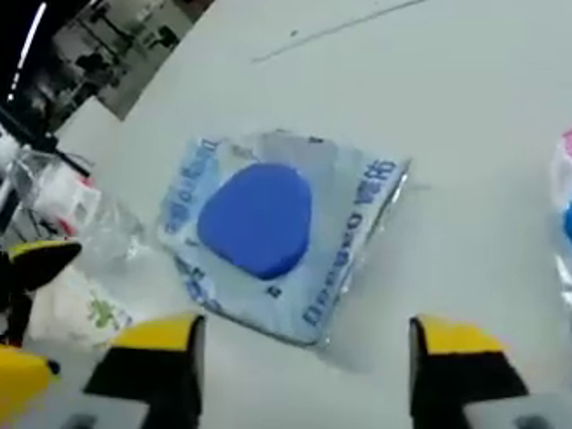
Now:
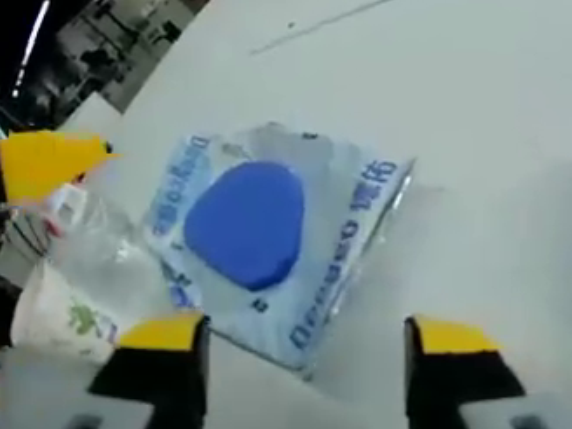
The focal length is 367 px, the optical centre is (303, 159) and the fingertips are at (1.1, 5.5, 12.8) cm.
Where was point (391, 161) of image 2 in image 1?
[390, 160]
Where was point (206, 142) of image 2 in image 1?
[215, 145]
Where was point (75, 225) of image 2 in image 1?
[89, 224]
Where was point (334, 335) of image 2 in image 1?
[343, 313]
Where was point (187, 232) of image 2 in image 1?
[200, 229]
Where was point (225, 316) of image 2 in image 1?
[239, 303]
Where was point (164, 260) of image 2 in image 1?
[179, 256]
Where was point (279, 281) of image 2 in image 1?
[290, 270]
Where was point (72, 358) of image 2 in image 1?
[86, 352]
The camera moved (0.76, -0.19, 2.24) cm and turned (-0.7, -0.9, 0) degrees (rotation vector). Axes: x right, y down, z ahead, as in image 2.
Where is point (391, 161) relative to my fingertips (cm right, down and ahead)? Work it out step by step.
Same point in image 1: (390, 160)
Lens distortion: small
Without the rotation = (390, 160) rotated by (0.7, 0.9, 0) degrees = (396, 156)
Parallax in x = 396 − 391 = 5 px, too small to triangulate
Estimated depth ≈ 16.0 cm
Right of the camera = (x − centre x) × depth ÷ focal length = (391 − 303) × 16.0 ÷ 367 = 3.8 cm
Down from the camera = (y − centre y) × depth ÷ focal length = (161 − 159) × 16.0 ÷ 367 = 0.1 cm
Offset = (right, down, depth) − fingertips = (3.8, 0.1, 16.0) − (1.1, 5.5, 12.8) = (2.7, -5.4, 3.2) cm
If I closed now, would that point be between the fingertips? no
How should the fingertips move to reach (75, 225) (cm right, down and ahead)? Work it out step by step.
Same point in image 1: (89, 224)
Lens distortion: too large to triangulate
Estimated depth ≈ 27.5 cm
Right of the camera ≈ -20.1 cm
Down from the camera ≈ 5.9 cm
Offset = (right, down, depth) − fingertips = (-20.1, 5.9, 27.5) − (1.1, 5.5, 12.8) = (-21.2, 0.4, 14.7) cm
If I closed now, would that point be between the fingertips? no
